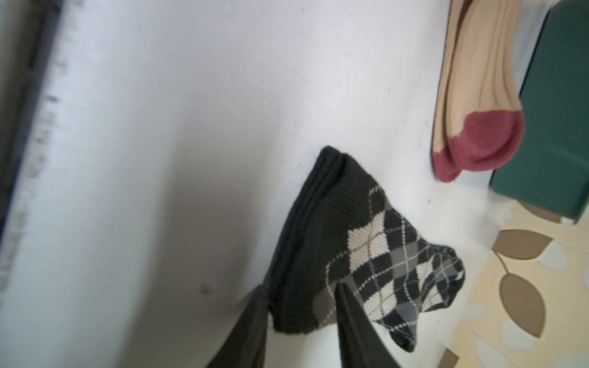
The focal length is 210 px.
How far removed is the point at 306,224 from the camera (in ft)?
0.310

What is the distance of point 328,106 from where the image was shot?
88 mm

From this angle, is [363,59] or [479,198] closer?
[363,59]

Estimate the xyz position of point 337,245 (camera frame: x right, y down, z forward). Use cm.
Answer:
(1.9, 3.3, 10.9)

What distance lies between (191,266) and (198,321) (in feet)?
0.081

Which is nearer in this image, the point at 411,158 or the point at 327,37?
the point at 327,37

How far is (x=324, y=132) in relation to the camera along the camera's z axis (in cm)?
9.1

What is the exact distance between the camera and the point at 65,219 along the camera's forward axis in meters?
0.051

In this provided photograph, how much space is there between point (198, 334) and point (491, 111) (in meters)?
0.226

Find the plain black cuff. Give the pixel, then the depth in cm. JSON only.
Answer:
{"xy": [303, 296], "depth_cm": 10.2}

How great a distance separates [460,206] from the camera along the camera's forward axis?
244mm

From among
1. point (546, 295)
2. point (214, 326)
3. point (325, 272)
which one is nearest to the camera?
point (214, 326)

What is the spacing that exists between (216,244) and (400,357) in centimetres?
32.2

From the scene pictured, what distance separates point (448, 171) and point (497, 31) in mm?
94

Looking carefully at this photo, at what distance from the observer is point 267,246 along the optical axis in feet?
0.296

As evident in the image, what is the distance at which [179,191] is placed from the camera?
0.210ft

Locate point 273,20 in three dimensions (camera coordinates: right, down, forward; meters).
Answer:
(-0.009, -0.047, 0.066)

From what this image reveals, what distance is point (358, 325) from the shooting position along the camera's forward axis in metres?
0.068
